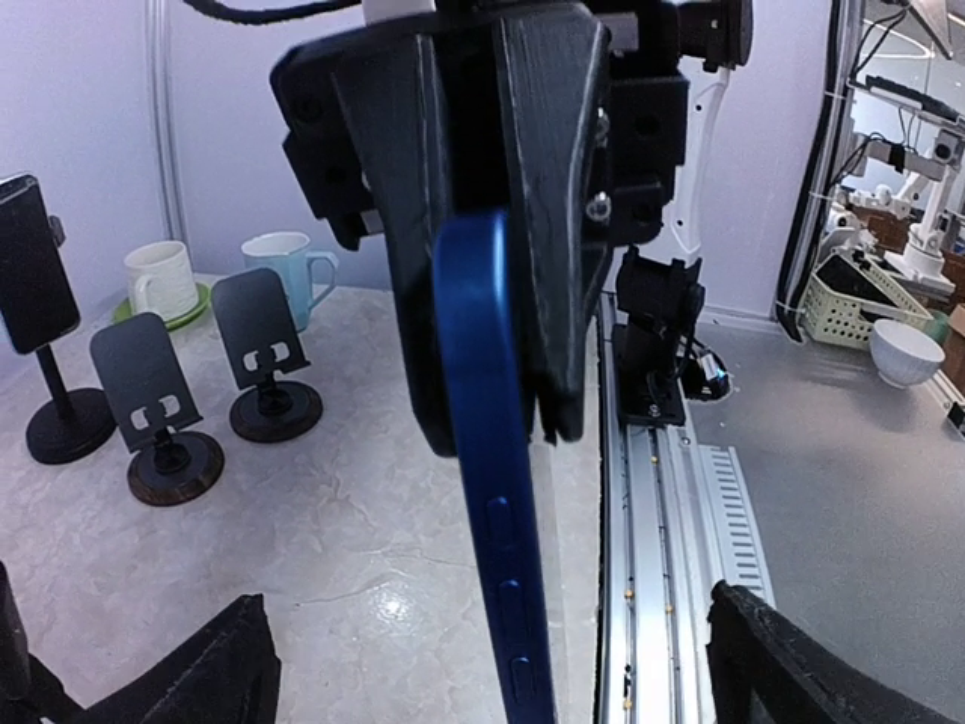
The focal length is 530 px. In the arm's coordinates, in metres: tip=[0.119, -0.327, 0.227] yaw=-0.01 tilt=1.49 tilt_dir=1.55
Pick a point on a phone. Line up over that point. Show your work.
Phone: pixel (38, 305)
Where the gripper would land: (490, 626)
Offset right in the picture ≈ -0.363 m
Offset up in the picture ≈ 0.255 m
Picture right, in the arm's axes = (cos(yaw), sin(yaw)) = (cos(-0.01), sin(-0.01)) = (1.000, -0.010)
Picture up, in the arm's axes = (-sin(yaw), cos(yaw)) = (0.010, 1.000)
Move = offset right × picture right + offset up × picture up = -0.363 × (1.000, -0.010) + 0.255 × (0.010, 1.000) = (-0.360, 0.259) m
New position = tip + move = (0.119, -0.327) + (-0.360, 0.259) = (-0.241, -0.068) m
Distance to move = √((-0.360)² + 0.259²) = 0.443 m
Lined up before moving (within 0.02 m)? 0.443 ≥ 0.02, so no
